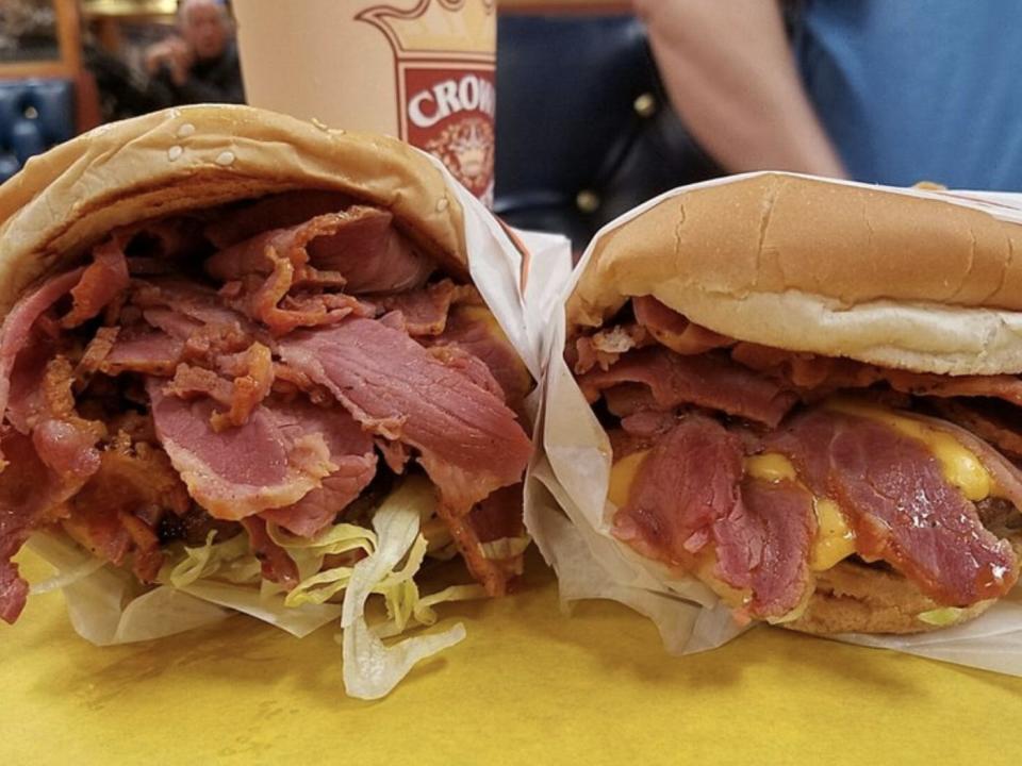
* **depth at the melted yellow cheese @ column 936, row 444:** 28.3 cm
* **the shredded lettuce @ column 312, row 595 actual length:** 10.0 cm
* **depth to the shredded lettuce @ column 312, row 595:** 28.5 cm
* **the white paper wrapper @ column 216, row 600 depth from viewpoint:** 29.7 cm
